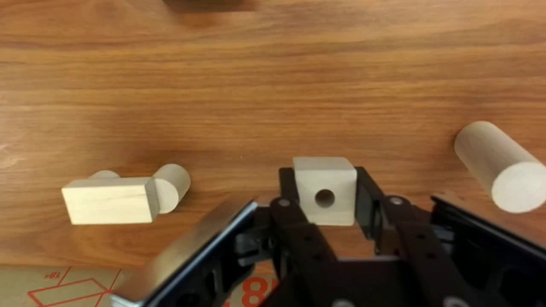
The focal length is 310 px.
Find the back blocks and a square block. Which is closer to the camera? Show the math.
Back blocks: pixel (111, 204), depth ≈ 21.3 cm
Square block: pixel (326, 209), depth ≈ 16.3 cm
Comparison: 16.3 < 21.3
Answer: square block
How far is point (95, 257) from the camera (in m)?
0.289
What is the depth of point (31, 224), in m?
0.281
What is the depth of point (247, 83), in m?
0.225
